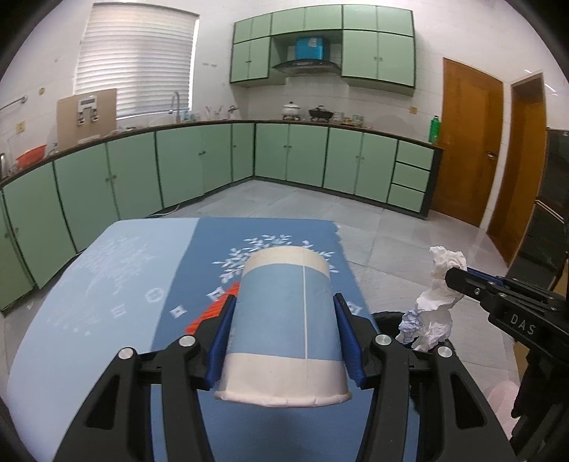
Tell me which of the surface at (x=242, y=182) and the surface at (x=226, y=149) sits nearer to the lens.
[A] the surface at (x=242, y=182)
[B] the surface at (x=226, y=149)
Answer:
[B]
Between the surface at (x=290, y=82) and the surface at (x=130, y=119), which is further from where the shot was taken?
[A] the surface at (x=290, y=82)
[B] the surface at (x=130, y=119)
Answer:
[A]
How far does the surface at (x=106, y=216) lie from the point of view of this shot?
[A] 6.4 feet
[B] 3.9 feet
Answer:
[B]
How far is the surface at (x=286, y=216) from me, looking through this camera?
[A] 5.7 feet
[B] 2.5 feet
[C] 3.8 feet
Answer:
[A]
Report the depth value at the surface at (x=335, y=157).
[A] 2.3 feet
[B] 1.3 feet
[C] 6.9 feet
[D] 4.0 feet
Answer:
[C]
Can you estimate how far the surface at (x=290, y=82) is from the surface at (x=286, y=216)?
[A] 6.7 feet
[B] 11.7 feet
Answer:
[A]
